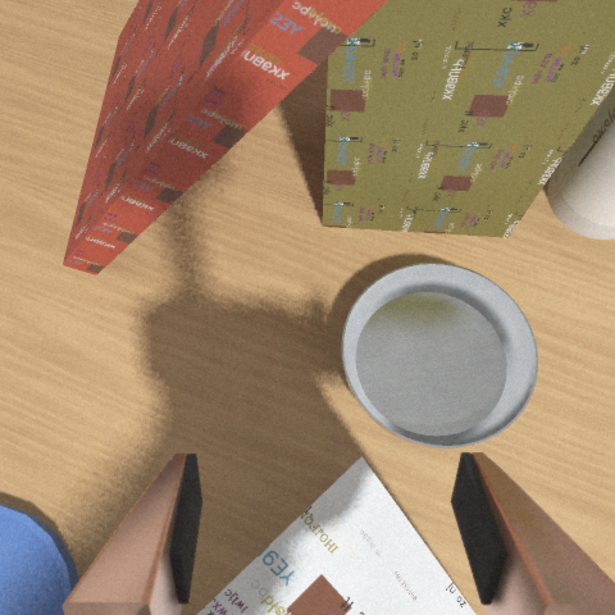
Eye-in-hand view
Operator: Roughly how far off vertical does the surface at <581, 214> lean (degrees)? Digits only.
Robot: 1
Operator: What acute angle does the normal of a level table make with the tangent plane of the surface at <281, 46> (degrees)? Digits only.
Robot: 0
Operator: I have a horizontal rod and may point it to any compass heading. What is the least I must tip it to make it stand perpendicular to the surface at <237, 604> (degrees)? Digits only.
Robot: 45
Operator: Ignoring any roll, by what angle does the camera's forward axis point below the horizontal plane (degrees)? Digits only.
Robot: 70
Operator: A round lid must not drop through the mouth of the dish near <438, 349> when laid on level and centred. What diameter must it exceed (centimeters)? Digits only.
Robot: 9.2
